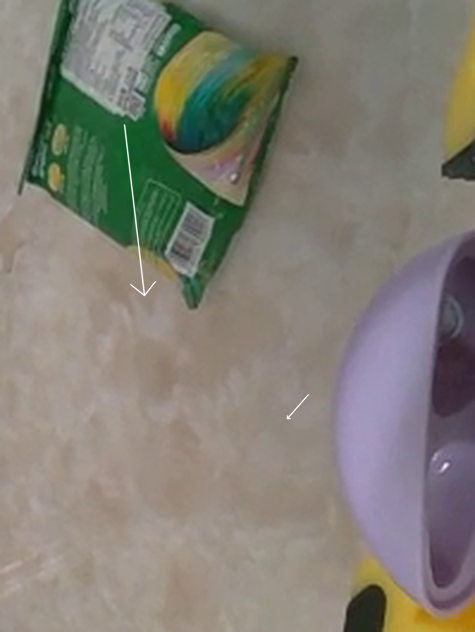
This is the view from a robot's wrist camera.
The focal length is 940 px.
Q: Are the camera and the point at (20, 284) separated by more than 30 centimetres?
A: Yes
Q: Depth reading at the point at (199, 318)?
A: 52.5 centimetres
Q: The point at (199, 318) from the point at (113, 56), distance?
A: 14.5 centimetres
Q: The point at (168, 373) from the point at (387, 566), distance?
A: 43.5 centimetres
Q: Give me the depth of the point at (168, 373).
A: 54.7 centimetres
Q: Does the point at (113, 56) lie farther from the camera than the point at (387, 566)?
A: Yes
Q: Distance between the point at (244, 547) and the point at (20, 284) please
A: 22.9 centimetres
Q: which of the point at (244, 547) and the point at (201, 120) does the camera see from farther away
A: The point at (244, 547)
